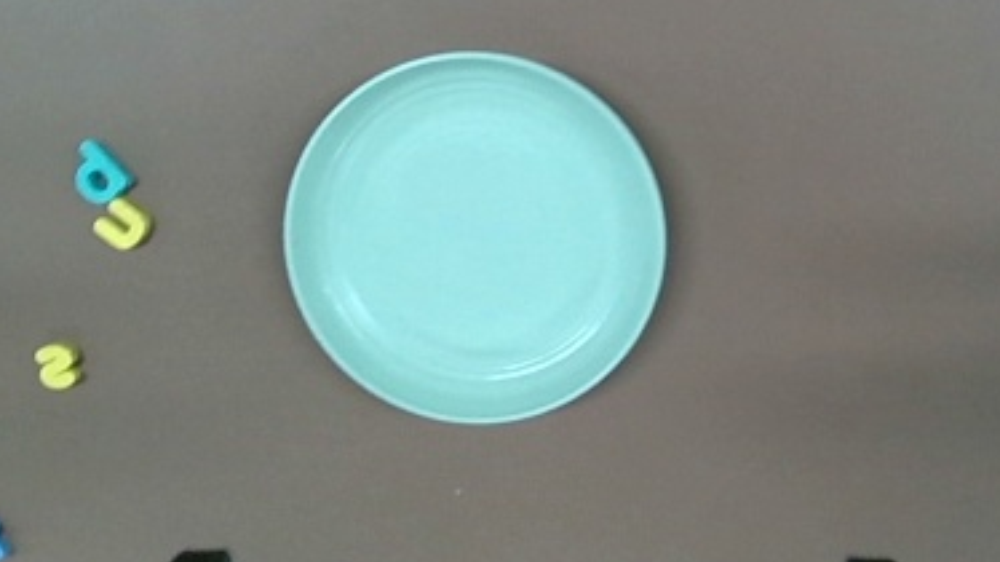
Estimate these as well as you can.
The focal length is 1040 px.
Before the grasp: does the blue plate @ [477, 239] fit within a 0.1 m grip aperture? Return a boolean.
false
